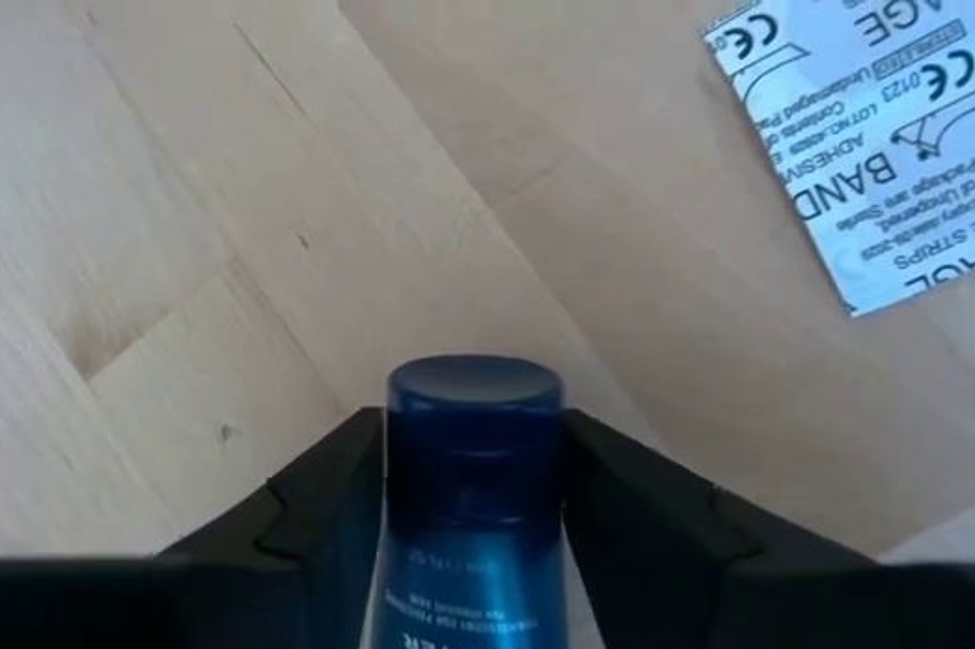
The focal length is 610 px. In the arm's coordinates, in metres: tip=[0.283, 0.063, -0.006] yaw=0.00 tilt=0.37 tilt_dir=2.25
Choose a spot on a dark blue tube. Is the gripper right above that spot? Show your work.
Dark blue tube: at (468, 603)
Where the gripper would land: (476, 435)
Error right in the image ≈ 0.003 m
Error up in the image ≈ -0.019 m
Image right, in the arm's axes = (cos(yaw), sin(yaw)) = (cos(0.00), sin(0.00)) = (1.000, 0.000)
Image up, in the arm's axes = (-sin(yaw), cos(yaw)) = (0.000, 1.000)
Move = error right × image right + error up × image up = 0.003 × (1.000, 0.000) + (-0.019) × (0.000, 1.000) = (0.003, -0.019) m
Target = tip + move = (0.283, 0.063) + (0.003, -0.019) = (0.286, 0.044) m
Distance to move = √(0.003² + (-0.019)²) = 0.019 m
Lined up (within 0.02 m)? 0.019 < 0.02, so yes
